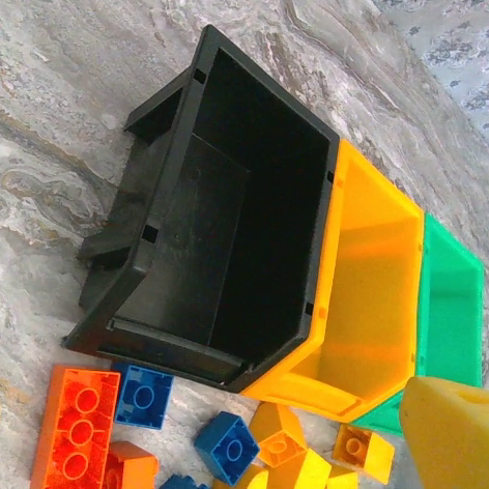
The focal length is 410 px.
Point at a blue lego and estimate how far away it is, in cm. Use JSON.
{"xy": [225, 443], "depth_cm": 26.3}
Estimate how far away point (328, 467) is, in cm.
30.1
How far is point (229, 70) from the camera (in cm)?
23.4
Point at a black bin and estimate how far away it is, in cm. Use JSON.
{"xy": [200, 287], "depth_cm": 28.7}
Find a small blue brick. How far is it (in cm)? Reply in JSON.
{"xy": [144, 391], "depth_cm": 23.8}
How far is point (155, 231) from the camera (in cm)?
18.2
